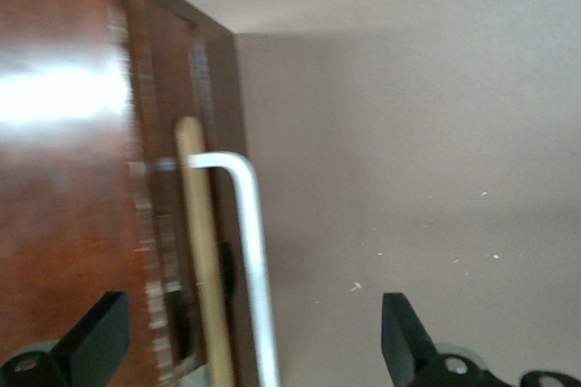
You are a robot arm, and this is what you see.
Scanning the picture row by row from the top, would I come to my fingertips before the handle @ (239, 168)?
no

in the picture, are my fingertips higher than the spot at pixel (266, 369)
yes

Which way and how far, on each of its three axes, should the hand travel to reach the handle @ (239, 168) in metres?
0.014 metres to the left; 0.045 metres up; 0.086 metres forward

